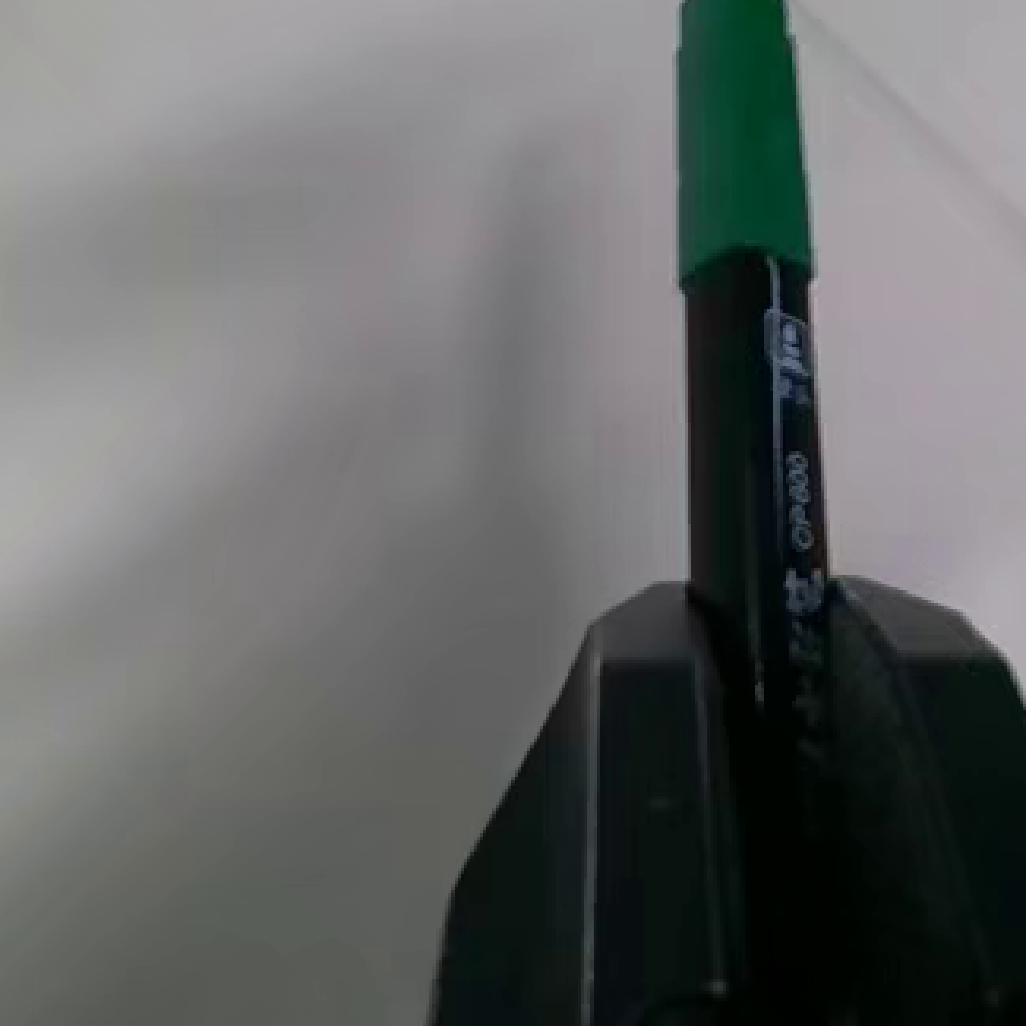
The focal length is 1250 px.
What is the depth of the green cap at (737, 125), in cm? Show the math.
Actual size ≈ 1.1 cm
Edge pixels: (677, 129), (800, 121)
Size in the image = √((800 - 677)² + (129 - 121)²) = 123 px
Distance from the camera = focal length × actual size / size in the image = 1250 × 1.1 / 123 = 11.2 cm
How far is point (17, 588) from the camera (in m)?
0.166
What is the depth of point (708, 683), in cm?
7.3
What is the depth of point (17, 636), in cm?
16.4
